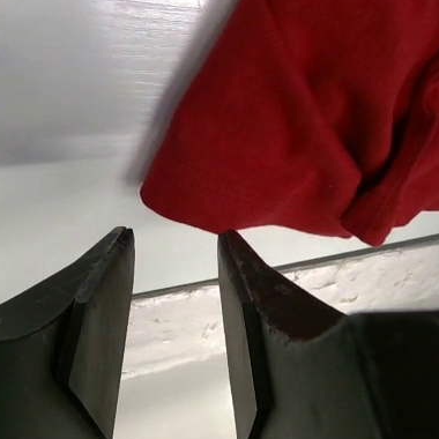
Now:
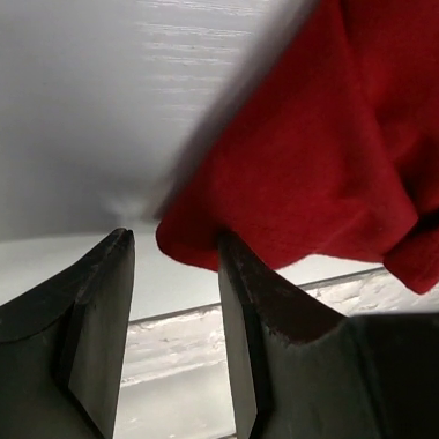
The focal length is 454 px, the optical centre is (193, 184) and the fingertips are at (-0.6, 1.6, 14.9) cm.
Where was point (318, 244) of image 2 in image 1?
[279, 201]
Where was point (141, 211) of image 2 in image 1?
[126, 171]
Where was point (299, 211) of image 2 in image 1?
[257, 167]
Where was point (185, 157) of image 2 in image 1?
[157, 114]
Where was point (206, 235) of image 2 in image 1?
[180, 186]
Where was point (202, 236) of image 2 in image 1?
[176, 188]
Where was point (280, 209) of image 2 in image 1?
[240, 163]
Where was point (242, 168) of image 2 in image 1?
[203, 122]
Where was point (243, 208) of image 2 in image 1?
[208, 160]
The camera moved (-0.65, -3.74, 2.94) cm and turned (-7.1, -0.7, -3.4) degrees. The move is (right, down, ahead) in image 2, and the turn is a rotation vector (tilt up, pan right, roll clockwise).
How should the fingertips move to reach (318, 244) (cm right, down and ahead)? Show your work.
Same point in image 1: (279, 201)
Lens distortion: small
Corrected for the turn = (279, 201) rotated by (7.1, 0.7, 3.4) degrees = (285, 150)
Shift in y = 150 - 244 = -94 px
Pixels from centre = 150 - 184 = -34 px
Depth = (focal length * move down - pixels from centre * move ahead) / shift = (454 * (-3.74) - (-34) * 2.94) / (-94) = (-1697.96 - (-99.96)) / (-94) = -1598 / (-94) = 17.0 cm
Right of the camera = (x - centre x) * depth / focal length = (318 - 193) * 17.0 / 454 = 4.7 cm
Down from the camera = (y - centre y) * depth / focal length = (244 - 184) * 17.0 / 454 = 2.2 cm
Offset = (right, down, depth) - fingertips = (4.7, 2.2, 17.0) - (-0.6, 1.6, 14.9) = (5.3, 0.6, 2.1) cm
Would the fingertips close on that exact spot? no
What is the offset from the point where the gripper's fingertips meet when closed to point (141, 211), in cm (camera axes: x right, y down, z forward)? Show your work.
Same point in image 1: (126, 171)
Lens distortion: small
Corrected for the turn = (126, 171) rotated by (7.1, 0.7, 3.4) degrees = (133, 110)
Shift in y = 110 - 211 = -101 px
Pixels from centre = 110 - 184 = -74 px
Depth = (focal length * move down - pixels from centre * move ahead) / shift = (454 * (-3.74) - (-74) * 2.94) / (-101) = (-1697.96 - (-217.56)) / (-101) = -1480.4 / (-101) = 14.7 cm
Right of the camera = (x - centre x) * depth / focal length = (141 - 193) * 14.7 / 454 = -1.7 cm
Down from the camera = (y - centre y) * depth / focal length = (211 - 184) * 14.7 / 454 = 0.9 cm
Offset = (right, down, depth) - fingertips = (-1.7, 0.9, 14.7) - (-0.6, 1.6, 14.9) = (-1.1, -0.7, -0.2) cm
Would the fingertips close on that exact spot? yes
